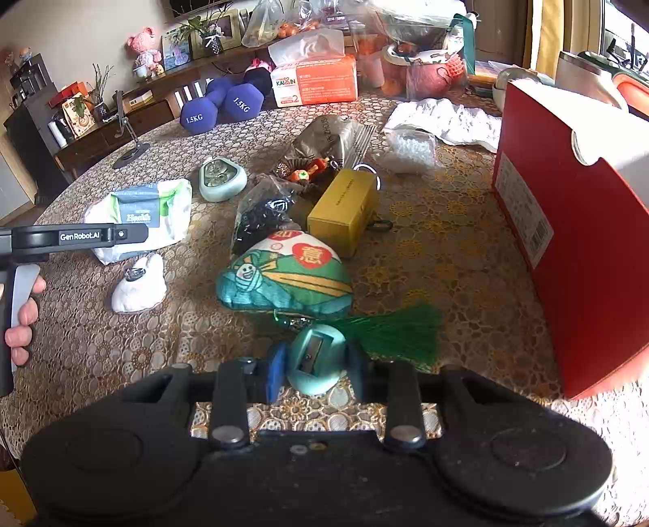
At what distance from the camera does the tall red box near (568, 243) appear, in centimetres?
13.2 centimetres from the camera.
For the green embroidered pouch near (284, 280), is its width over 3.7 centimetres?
yes
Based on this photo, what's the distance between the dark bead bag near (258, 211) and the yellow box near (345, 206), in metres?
About 0.060 metres apart.
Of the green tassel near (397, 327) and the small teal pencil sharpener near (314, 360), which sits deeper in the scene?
The green tassel, I'd say.
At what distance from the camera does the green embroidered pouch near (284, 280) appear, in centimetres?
It's about 16.6 centimetres away.
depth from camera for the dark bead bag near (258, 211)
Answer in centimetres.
I'd say 20.4 centimetres.
